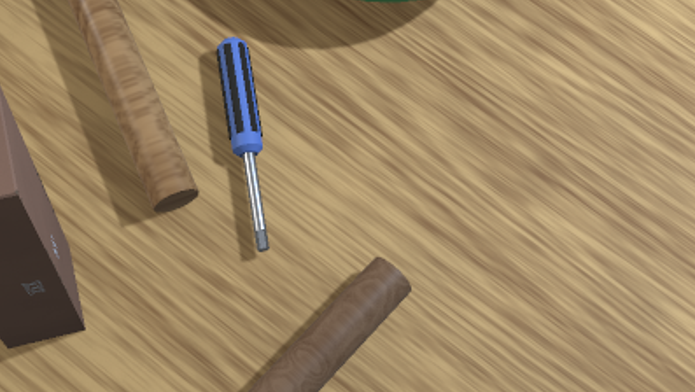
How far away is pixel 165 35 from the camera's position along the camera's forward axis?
63.4 cm

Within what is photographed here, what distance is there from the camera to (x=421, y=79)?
640 millimetres

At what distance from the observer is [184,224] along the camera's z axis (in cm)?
59.8

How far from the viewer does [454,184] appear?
62.0 cm

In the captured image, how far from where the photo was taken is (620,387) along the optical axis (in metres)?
0.592
